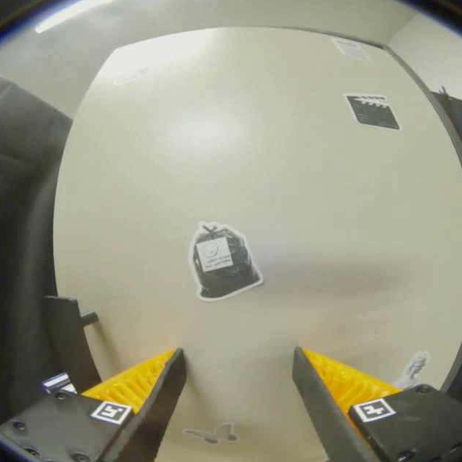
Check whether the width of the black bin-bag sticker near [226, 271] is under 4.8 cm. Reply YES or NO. YES
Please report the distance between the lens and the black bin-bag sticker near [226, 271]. around 14.3 cm
